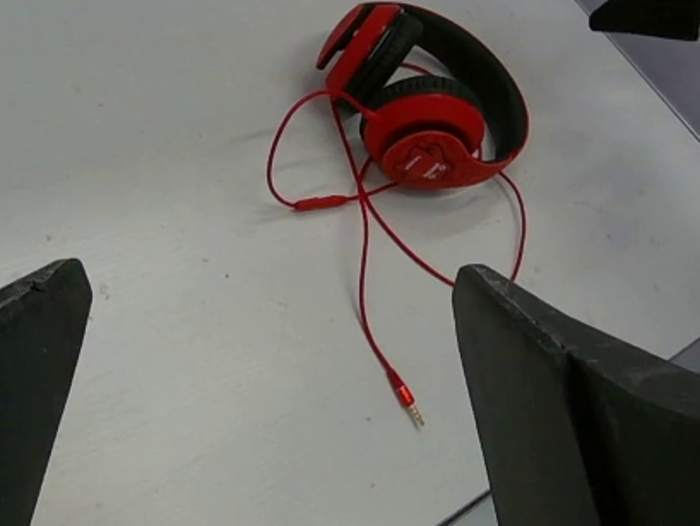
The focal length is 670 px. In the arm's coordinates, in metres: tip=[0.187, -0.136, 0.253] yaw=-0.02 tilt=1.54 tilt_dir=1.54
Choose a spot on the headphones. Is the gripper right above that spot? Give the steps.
Headphones: pixel (433, 108)
Spot straight below the gripper: (104, 513)
Offset right in the picture ≈ 0.165 m
Offset up in the picture ≈ 0.253 m
Picture right, in the arm's axes = (cos(yaw), sin(yaw)) = (cos(-0.02), sin(-0.02)) = (1.000, -0.020)
Picture up, in the arm's axes = (-sin(yaw), cos(yaw)) = (0.020, 1.000)
Move = offset right * picture right + offset up * picture up = 0.165 * (1.000, -0.020) + 0.253 * (0.020, 1.000) = (0.170, 0.250) m
Target = tip + move = (0.187, -0.136) + (0.170, 0.250) = (0.357, 0.114) m
Length of the move = sqrt(0.170^2 + 0.250^2) = 0.302 m
Lined up (within 0.02 m)? 0.302 >= 0.02, so no
